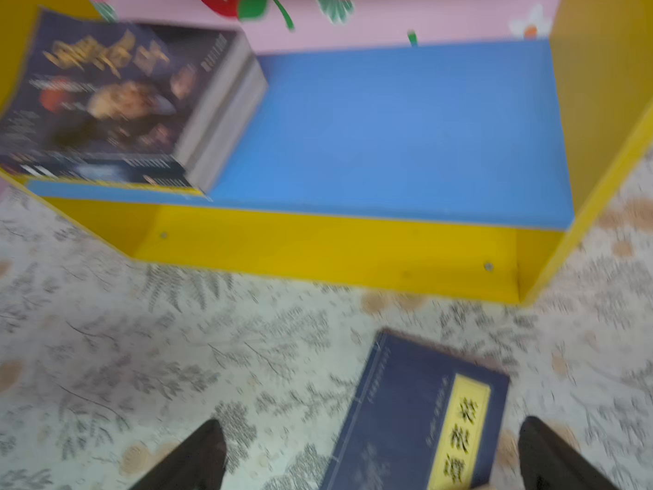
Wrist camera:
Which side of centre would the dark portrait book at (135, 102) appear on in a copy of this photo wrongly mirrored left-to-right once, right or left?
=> right
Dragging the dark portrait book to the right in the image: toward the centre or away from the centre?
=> toward the centre
